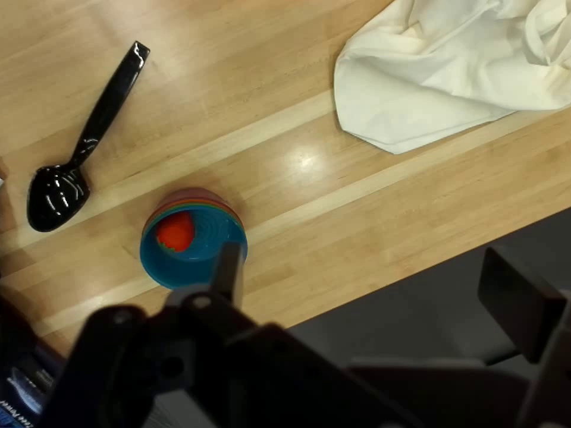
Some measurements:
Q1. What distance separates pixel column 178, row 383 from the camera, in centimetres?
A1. The camera is 11.3 centimetres from pixel column 178, row 383.

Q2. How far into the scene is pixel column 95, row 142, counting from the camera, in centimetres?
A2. Approximately 45.3 centimetres.

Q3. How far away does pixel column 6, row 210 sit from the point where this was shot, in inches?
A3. I'd say 19.2 inches.

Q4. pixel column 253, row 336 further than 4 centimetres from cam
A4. Yes.

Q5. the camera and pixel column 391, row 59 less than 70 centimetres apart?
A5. Yes.

